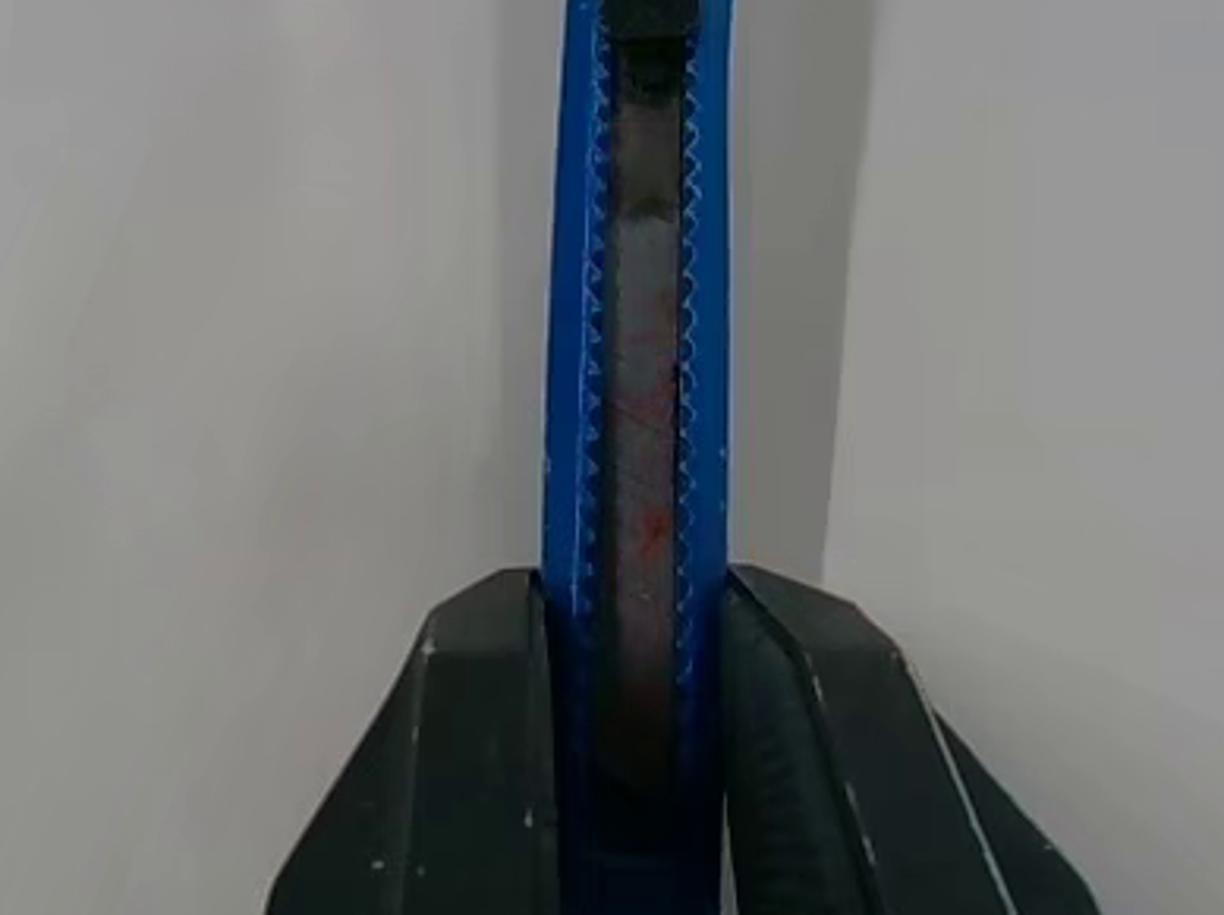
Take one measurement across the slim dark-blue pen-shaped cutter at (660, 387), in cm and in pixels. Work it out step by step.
Actual size: about 1.4 cm
Edge pixels: (550, 385), (729, 389)
Size in the image = sqrt((729 - 550)^2 + (389 - 385)^2) = 179 px
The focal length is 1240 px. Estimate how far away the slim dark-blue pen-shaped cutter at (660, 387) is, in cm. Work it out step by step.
Depth = focal length * actual size / size in the image = 1240 * 1.4 / 179 = 9.7 cm
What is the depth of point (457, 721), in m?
0.072
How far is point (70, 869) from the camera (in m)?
0.097
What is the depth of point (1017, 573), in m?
0.098
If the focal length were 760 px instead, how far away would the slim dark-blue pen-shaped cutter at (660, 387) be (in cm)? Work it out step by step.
Depth = focal length * actual size / size in the image = 760 * 1.4 / 179 = 5.9 cm
